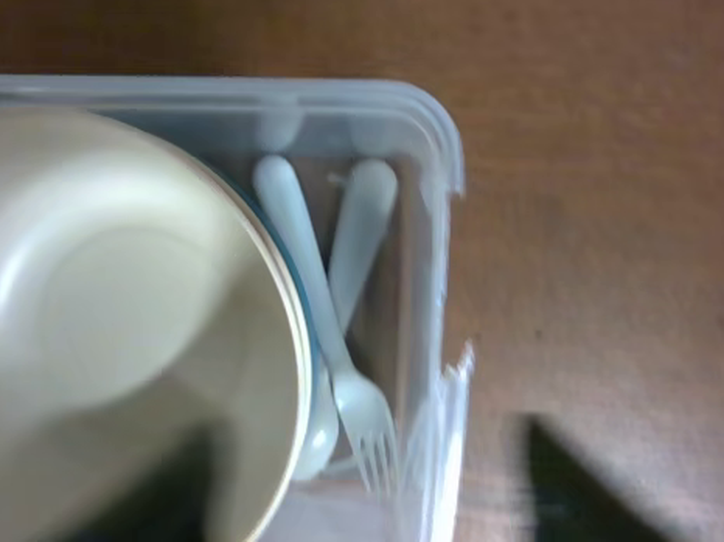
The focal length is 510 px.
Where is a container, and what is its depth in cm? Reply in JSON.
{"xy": [224, 107], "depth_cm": 14.5}
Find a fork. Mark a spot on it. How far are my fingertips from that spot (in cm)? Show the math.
Where the fingertips would meet: at (354, 445), depth ≈ 9.5 cm
Fork: at (362, 404), depth ≈ 23.7 cm
Forward = object depth − fingertip depth = 23.7 − 9.5 = 14.2 cm
Right of the fingertips ≈ 0.3 cm
Down from the fingertips ≈ 3.3 cm
Distance = √(forward² + right² + down²) = √(14.2² + 0.3² + 3.3²) = 14.6 cm
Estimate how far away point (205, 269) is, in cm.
21.3
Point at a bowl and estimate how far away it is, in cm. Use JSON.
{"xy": [86, 325], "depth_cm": 22.0}
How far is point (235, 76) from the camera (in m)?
0.237
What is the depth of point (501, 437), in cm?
24.3
